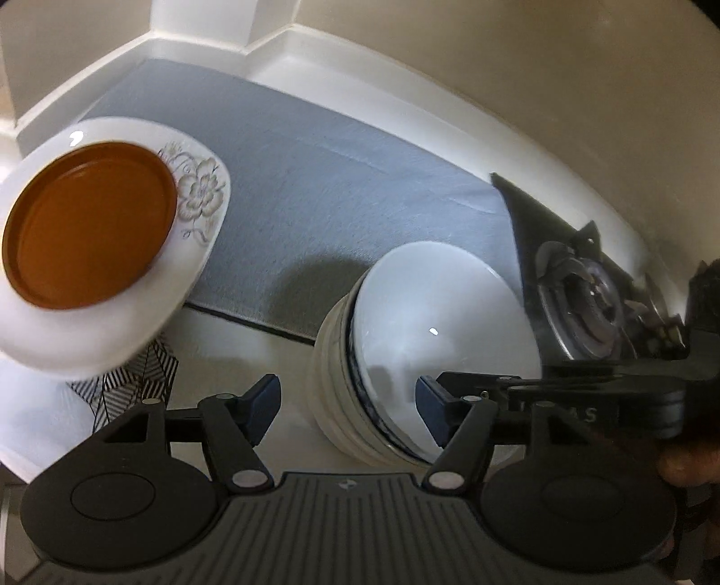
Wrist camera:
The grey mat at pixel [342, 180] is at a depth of 308mm.
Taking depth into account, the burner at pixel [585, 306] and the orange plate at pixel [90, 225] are 496mm apart.
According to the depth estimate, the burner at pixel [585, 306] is 332mm from the camera.
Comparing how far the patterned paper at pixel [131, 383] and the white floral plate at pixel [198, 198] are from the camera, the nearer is the patterned paper.
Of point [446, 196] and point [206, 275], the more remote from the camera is point [446, 196].
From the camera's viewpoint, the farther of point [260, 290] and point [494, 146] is point [494, 146].
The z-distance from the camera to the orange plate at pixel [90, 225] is 185mm.
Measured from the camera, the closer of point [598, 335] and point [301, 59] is point [598, 335].
